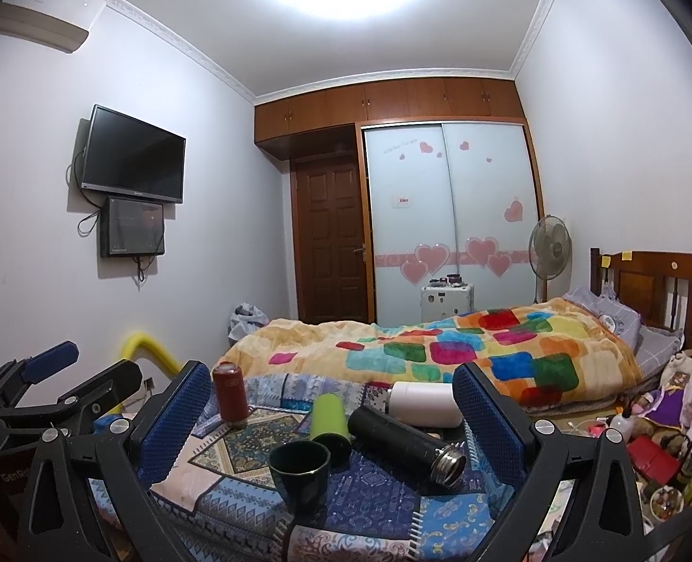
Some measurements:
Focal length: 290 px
* **farther target (the black bottle seen at (407, 443), the white bottle seen at (425, 403)):** The white bottle
* **the surface at (322, 280) range from camera:** 10 ft
* **foreground pick, the red bottle seen at (230, 392) vs the surface at (283, 120):** The red bottle seen at (230, 392)
* **Distance (the red bottle seen at (230, 392), the white bottle seen at (425, 403)):** 1 ft
* **Euclidean the surface at (283, 120)–the lime green bottle seen at (329, 423):** 9 ft
* **farther of the surface at (300, 501) and the lime green bottle seen at (329, 423):** The lime green bottle seen at (329, 423)
